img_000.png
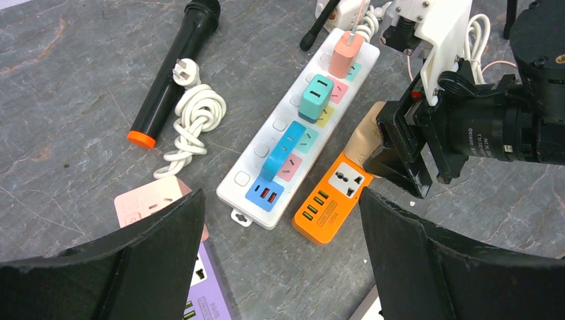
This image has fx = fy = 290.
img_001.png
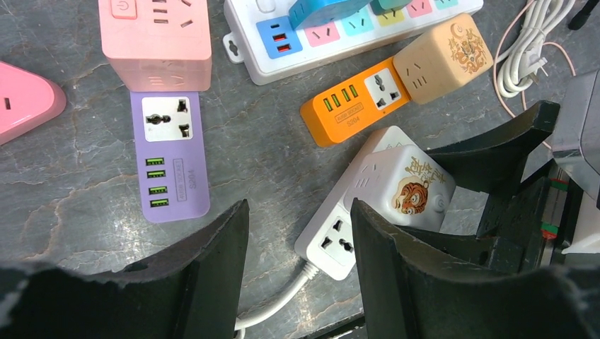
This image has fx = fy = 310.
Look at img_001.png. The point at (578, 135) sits 109 mm from the camera.
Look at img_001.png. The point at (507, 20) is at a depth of 424 mm.
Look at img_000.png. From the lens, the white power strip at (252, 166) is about 341 mm away.
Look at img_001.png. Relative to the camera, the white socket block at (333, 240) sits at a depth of 277 mm.
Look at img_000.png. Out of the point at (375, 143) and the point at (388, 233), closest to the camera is the point at (388, 233).
